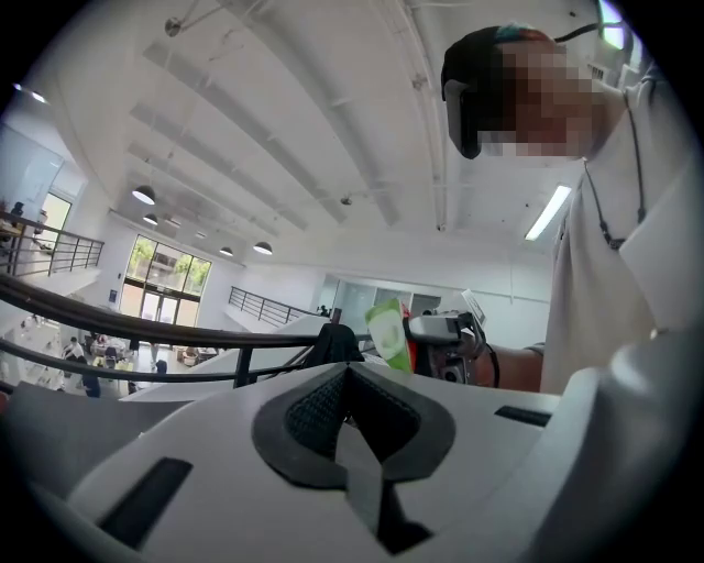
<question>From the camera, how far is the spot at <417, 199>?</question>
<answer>281.7 centimetres</answer>
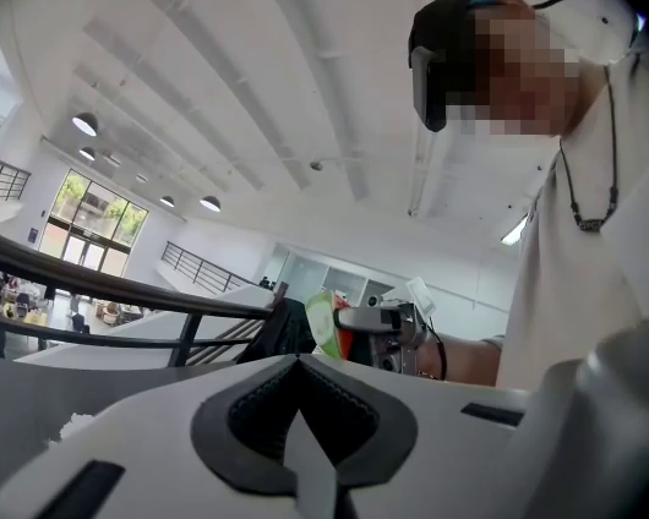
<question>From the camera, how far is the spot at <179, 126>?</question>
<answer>274.4 centimetres</answer>
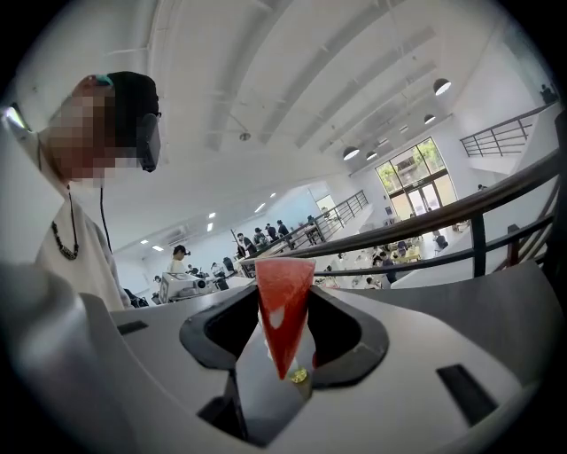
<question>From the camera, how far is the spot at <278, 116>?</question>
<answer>266.0 centimetres</answer>
